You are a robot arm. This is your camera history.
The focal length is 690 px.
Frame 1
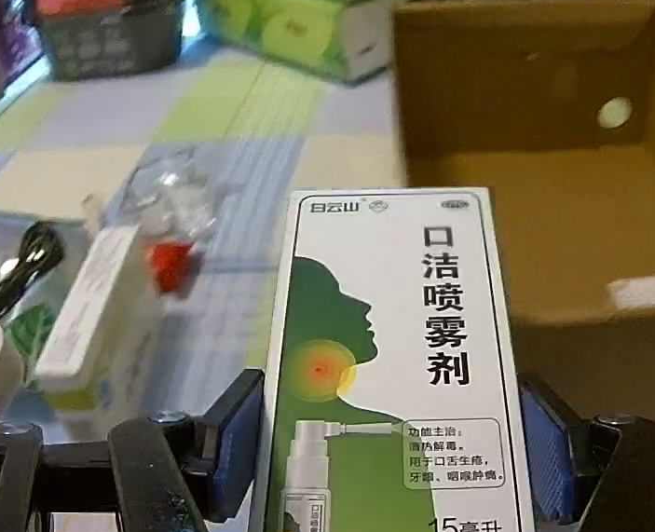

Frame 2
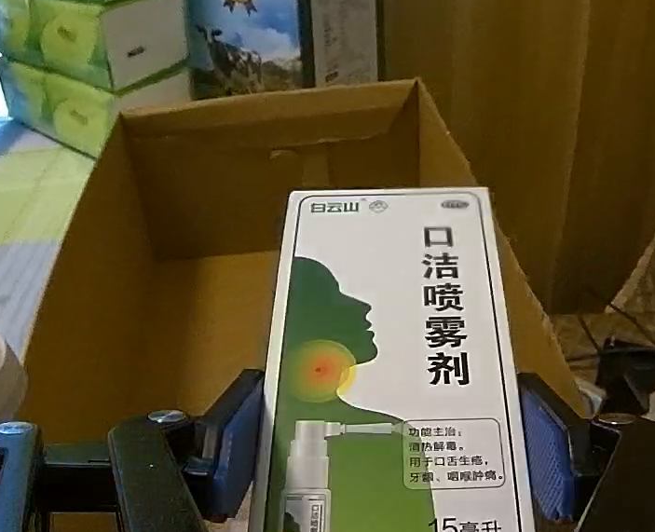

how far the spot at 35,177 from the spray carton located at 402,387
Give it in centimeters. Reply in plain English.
About 62.3 cm apart.
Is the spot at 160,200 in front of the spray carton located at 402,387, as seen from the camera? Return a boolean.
False
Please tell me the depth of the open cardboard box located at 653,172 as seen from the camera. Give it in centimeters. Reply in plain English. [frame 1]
Roughly 50.4 cm from the viewpoint.
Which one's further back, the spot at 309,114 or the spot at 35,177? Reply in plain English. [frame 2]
The spot at 35,177 is further.
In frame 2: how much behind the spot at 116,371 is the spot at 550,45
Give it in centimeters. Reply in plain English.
40.2 cm more distance.
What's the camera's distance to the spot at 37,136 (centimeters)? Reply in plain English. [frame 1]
I'd say 65.7 cm.
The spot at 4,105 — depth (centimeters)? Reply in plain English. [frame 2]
76.9 cm, roughly.
